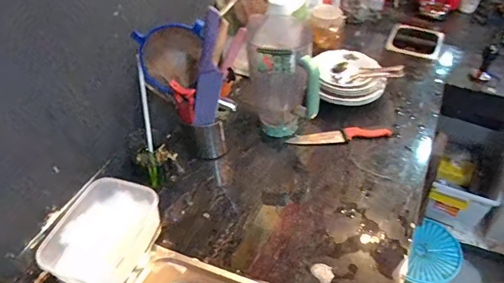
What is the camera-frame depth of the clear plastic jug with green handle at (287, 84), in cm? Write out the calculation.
Edge pixels: (279, 14), (289, 138)
Actual span across the view ≈ 27.7 cm
Span in the image = √((289 - 279)² + (138 - 14)²) = 124 px
Focal length ≈ 390 px
Depth = focal length · actual span / span in the image = 390 · 27.7 / 124 = 87.1 cm
